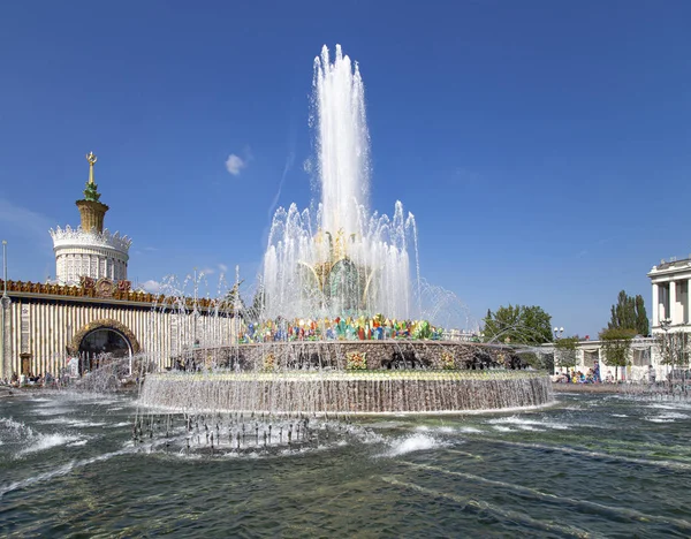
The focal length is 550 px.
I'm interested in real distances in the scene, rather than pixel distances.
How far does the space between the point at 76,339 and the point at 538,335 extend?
47.2 metres

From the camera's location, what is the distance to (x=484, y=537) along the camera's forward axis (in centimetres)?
720

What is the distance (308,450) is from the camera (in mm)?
12484

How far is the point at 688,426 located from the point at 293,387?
41.7 ft

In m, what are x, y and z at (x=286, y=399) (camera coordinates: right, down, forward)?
(-2.10, 4.58, 19.56)

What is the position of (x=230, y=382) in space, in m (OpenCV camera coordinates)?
(-4.30, 4.26, 20.77)

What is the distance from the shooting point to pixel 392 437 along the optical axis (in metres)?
14.1

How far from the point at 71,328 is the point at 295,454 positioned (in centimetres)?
3940

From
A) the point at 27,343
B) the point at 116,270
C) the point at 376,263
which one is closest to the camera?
the point at 376,263

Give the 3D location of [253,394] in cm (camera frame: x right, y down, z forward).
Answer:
(-333, 454, 2011)

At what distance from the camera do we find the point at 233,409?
67.6ft

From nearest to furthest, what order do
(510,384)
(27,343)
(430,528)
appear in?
1. (430,528)
2. (510,384)
3. (27,343)

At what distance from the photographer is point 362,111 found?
30.1 m

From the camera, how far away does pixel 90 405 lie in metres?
25.6

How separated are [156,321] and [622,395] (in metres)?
38.6

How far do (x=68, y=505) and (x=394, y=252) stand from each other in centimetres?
2247

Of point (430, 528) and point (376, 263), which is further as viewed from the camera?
point (376, 263)

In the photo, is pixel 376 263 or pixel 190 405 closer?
pixel 190 405

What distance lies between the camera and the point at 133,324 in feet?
162

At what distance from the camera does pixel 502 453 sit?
12.2 m

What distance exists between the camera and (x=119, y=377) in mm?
46688

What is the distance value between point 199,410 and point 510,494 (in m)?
14.8

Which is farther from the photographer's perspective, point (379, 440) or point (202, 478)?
point (379, 440)
